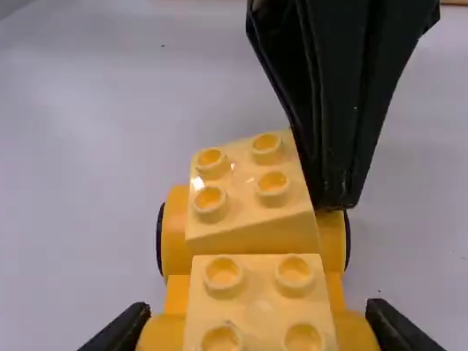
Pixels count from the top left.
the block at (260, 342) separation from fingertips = 26 mm
